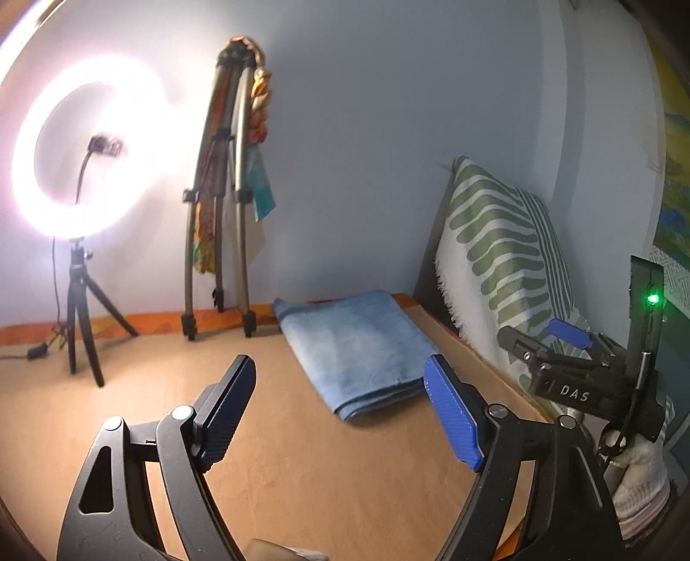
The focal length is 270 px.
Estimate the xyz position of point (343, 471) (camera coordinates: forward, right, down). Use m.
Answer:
(0.251, 0.002, 0.211)

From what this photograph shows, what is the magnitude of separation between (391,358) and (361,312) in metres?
0.121

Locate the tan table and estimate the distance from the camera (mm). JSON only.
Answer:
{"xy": [259, 432], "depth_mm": 279}

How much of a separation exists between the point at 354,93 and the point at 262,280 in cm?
39.6

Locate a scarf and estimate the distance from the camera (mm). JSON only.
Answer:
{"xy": [206, 234], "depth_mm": 370}

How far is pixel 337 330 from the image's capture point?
0.435 meters

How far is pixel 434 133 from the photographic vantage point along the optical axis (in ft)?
1.635

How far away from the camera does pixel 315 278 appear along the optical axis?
0.549 m

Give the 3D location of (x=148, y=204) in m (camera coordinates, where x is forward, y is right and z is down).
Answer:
(0.324, -0.307, -0.131)

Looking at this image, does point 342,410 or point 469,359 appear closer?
point 342,410

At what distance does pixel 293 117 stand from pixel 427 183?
1.105ft

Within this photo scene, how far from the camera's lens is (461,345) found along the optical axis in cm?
51.4

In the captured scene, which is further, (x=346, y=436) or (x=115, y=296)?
(x=115, y=296)

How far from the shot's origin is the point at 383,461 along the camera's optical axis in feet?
0.885

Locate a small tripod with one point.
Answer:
(82, 302)

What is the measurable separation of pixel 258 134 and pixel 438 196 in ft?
1.480

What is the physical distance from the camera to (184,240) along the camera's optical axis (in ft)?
1.246

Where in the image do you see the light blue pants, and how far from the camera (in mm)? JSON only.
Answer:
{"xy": [358, 350], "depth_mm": 400}

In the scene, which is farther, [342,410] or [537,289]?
[537,289]

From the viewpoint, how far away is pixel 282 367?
0.384 meters

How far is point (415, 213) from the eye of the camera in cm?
58.4
